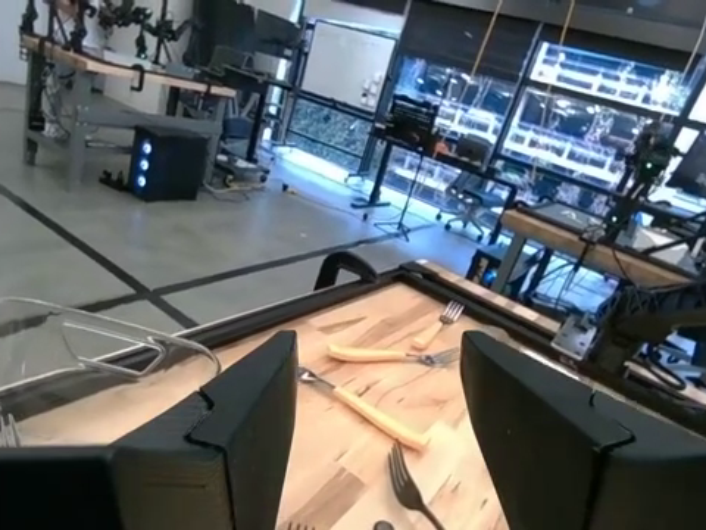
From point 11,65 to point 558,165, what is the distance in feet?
17.937

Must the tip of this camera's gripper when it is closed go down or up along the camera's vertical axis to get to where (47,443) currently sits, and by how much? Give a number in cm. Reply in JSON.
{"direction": "down", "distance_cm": 11.1}

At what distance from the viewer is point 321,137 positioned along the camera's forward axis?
16.992 ft

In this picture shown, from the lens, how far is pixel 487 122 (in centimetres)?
448.5

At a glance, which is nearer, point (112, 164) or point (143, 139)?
point (143, 139)

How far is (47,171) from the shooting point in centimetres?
330.0

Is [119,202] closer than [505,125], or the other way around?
[119,202]

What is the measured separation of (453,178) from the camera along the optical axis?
178.37 inches

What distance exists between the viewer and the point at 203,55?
11.525 feet

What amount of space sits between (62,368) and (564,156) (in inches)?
177.14

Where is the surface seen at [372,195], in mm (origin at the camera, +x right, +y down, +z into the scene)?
(193, -701, 4819)

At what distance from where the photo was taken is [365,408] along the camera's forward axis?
49.1cm

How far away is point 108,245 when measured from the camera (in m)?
2.515

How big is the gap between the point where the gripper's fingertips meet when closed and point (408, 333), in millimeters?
596

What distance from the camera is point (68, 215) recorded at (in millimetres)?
2703

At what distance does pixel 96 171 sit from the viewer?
347.0cm

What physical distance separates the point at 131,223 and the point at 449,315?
260.2 centimetres

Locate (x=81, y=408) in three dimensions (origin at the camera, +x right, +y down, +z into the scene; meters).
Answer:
(-0.224, 0.118, 0.381)

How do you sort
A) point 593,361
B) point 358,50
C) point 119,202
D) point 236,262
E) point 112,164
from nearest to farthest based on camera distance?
point 593,361 → point 236,262 → point 119,202 → point 112,164 → point 358,50

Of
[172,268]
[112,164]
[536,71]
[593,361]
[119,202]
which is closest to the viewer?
[593,361]

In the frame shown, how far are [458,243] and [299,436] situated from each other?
4043 millimetres

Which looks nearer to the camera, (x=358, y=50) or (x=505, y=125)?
(x=505, y=125)

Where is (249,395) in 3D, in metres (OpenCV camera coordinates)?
(-0.016, 0.020, 0.072)

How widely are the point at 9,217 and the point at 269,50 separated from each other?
2.173 metres

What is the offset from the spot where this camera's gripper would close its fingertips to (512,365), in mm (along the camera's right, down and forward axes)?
(22, -2, -24)

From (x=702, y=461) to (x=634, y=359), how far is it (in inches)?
32.76

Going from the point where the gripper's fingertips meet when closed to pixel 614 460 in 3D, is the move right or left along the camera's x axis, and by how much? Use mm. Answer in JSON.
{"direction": "right", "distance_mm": 25}
